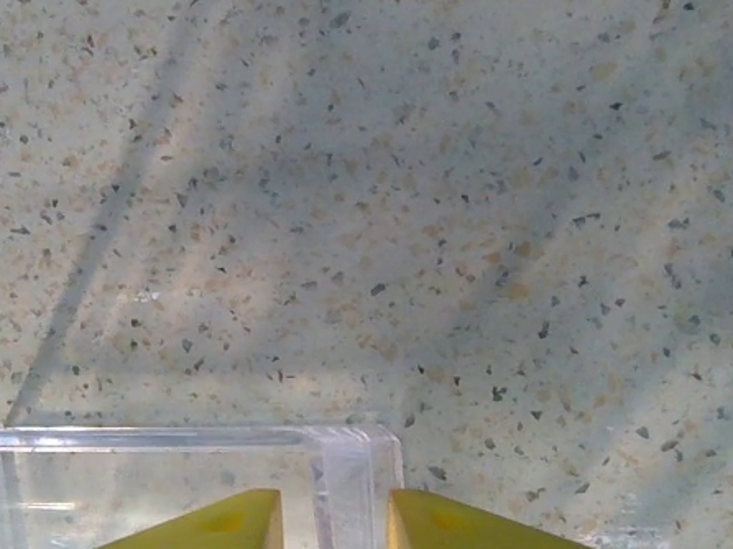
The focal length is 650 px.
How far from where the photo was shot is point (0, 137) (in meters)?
0.15

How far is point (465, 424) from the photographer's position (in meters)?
0.14

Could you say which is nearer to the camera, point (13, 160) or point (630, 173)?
point (630, 173)

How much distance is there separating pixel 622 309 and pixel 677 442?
0.100 feet

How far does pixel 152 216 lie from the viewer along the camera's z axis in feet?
0.49

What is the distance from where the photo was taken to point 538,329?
140 millimetres

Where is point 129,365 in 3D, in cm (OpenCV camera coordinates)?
(-5.9, 2.3, 15.5)

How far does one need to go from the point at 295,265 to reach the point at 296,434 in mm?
39

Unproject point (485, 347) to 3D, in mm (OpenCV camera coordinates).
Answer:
(26, 16, 142)

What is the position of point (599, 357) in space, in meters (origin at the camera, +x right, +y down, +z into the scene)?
(0.049, 0.018, 0.138)

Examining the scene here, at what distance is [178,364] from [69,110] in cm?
6.6

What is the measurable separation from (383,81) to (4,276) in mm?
107

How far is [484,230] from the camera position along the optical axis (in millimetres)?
139

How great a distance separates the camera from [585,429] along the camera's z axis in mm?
140

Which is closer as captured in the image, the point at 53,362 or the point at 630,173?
the point at 630,173

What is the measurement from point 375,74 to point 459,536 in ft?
0.32

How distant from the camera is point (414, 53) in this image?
138 mm

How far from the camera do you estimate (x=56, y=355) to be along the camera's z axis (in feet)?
0.52

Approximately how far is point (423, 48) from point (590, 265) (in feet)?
0.19

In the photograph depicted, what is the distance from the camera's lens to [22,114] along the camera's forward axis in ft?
0.50

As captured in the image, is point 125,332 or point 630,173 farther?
point 125,332
